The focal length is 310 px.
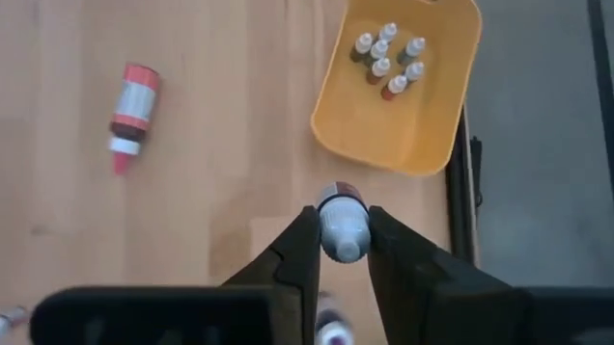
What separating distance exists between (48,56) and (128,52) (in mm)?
88

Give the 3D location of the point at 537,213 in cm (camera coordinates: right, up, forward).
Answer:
(93.7, -16.7, 127.9)

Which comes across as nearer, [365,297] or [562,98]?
[365,297]

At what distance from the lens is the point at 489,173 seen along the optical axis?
4.174 ft

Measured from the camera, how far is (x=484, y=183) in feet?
4.153

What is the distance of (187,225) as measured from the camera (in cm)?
35.2

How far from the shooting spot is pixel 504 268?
1244 millimetres

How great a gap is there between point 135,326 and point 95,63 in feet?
1.372

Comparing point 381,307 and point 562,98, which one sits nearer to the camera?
point 381,307

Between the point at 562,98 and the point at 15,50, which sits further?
the point at 562,98

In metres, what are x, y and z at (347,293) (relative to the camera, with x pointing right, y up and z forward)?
(0.046, -0.141, 0.365)

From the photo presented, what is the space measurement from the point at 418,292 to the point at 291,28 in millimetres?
386

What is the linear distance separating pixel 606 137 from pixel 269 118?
164.2 centimetres

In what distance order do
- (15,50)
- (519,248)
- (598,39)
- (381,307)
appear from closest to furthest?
(381,307) < (15,50) < (519,248) < (598,39)

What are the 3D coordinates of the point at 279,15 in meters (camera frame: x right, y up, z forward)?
(-0.034, 0.195, 0.388)

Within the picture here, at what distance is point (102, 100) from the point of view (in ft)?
1.163

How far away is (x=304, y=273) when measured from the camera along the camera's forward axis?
0.215 feet

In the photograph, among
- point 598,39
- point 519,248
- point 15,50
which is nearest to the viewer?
point 15,50

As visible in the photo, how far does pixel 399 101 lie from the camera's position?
1.287ft

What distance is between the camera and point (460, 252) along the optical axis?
1.239 ft

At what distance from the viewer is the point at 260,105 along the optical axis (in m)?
0.375

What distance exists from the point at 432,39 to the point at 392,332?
1.278 ft

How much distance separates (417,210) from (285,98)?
0.211 metres
